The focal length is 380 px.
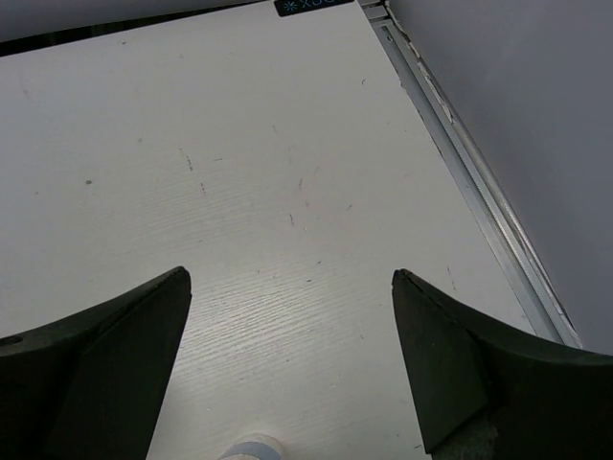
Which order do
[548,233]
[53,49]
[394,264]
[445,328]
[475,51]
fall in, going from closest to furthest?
[445,328]
[394,264]
[548,233]
[475,51]
[53,49]

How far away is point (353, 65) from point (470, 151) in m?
0.184

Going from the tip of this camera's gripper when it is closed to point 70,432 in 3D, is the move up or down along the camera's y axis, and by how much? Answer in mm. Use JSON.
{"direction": "down", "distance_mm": 23}

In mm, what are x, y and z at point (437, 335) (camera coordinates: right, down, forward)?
(35, 27, 101)

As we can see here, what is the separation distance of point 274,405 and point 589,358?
30.9cm

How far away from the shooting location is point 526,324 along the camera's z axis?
36.0 centimetres

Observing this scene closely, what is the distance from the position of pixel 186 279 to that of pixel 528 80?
0.395 meters

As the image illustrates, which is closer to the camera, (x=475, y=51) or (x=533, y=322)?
(x=533, y=322)

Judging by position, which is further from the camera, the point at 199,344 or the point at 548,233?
the point at 548,233

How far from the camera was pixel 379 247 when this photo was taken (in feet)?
1.271

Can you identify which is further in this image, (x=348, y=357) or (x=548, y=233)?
(x=548, y=233)

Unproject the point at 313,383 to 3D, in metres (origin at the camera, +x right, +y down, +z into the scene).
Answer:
(0.006, 0.134, 0.339)

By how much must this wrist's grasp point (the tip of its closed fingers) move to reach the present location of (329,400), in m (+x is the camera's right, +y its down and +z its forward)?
(0.027, 0.130, 0.185)

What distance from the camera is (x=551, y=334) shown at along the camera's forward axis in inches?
14.61

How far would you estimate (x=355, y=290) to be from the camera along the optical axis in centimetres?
37.1

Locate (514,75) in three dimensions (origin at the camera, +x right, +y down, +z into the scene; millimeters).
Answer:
(219, -168, 390)

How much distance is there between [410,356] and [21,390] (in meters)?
0.106

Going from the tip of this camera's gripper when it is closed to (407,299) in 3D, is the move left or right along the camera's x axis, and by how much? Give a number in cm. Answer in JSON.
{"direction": "right", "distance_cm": 4.1}

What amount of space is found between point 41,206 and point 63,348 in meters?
0.410

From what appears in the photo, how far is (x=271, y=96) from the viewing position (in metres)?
0.458

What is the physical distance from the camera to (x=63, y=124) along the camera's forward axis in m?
0.439

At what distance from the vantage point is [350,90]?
46.2cm

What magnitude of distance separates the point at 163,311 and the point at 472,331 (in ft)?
0.297

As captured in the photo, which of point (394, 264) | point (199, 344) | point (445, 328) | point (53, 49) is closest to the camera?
point (445, 328)

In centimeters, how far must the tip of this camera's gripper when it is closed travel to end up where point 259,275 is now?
23.1

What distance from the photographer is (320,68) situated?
475 mm

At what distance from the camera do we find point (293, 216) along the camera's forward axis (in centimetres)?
39.9
